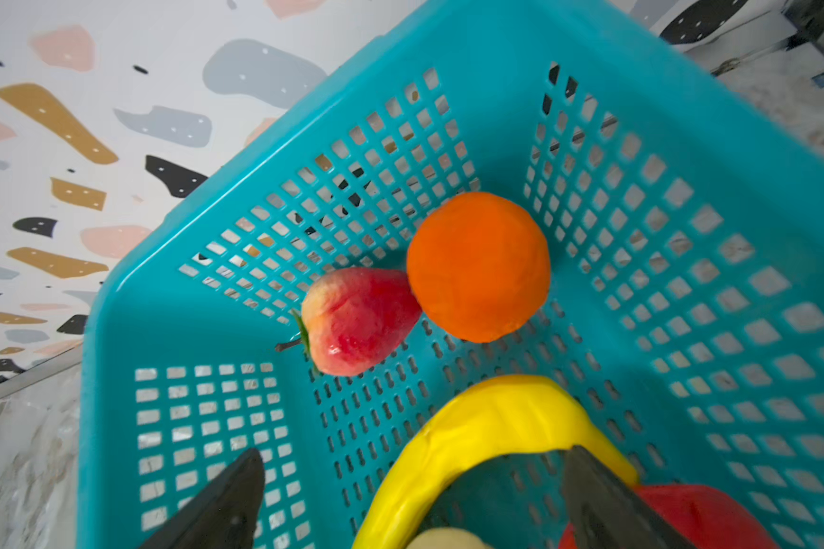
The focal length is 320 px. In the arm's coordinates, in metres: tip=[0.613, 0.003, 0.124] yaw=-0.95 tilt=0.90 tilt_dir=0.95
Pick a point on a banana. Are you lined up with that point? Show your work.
Banana: at (484, 424)
Spot straight below the gripper: (461, 443)
Offset right in the image: about 0.010 m
Offset up in the image: about 0.007 m
Image right, in the arm's axes = (cos(yaw), sin(yaw)) = (cos(-0.95), sin(-0.95)) = (0.582, -0.813)
Image up, in the arm's axes = (-sin(yaw), cos(yaw)) = (0.813, 0.582)
Move = offset right * image right + offset up * image up = 0.010 * (0.582, -0.813) + 0.007 * (0.813, 0.582) = (0.012, -0.004) m
Target = tip + move = (0.613, 0.003) + (0.012, -0.004) = (0.625, -0.001) m
Length of the move = sqrt(0.012^2 + (-0.004)^2) = 0.013 m
Lined up (within 0.02 m)? 0.013 < 0.02, so yes
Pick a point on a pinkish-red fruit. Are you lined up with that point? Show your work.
Pinkish-red fruit: at (354, 320)
Spot straight below the gripper: (461, 443)
Offset right in the image: about -0.052 m
Offset up in the image: about 0.057 m
Image right, in the arm's axes = (cos(yaw), sin(yaw)) = (cos(-0.95), sin(-0.95)) = (0.582, -0.813)
Image up, in the arm's axes = (-sin(yaw), cos(yaw)) = (0.813, 0.582)
Move = offset right * image right + offset up * image up = -0.052 * (0.582, -0.813) + 0.057 * (0.813, 0.582) = (0.016, 0.075) m
Target = tip + move = (0.613, 0.003) + (0.016, 0.075) = (0.629, 0.078) m
Length of the move = sqrt(0.016^2 + 0.075^2) = 0.077 m
Lined up (within 0.02 m)? 0.077 >= 0.02, so no
